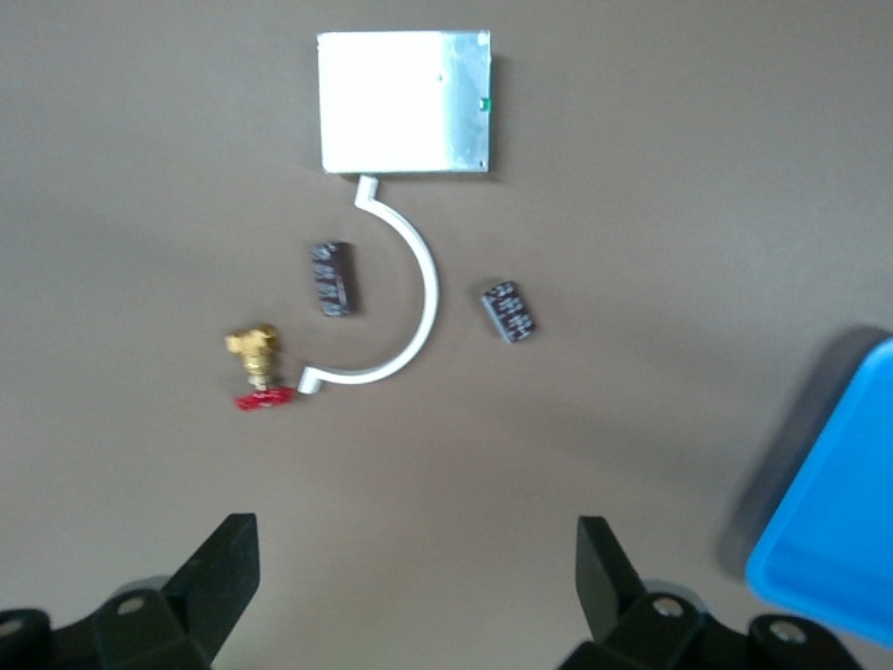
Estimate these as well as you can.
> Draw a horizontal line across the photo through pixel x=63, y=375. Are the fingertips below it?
yes
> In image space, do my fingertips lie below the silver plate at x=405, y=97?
yes
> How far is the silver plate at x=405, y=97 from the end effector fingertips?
347 millimeters
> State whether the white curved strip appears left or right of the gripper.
left
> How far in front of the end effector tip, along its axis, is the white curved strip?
322 millimeters
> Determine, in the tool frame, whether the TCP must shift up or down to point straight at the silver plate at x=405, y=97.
up
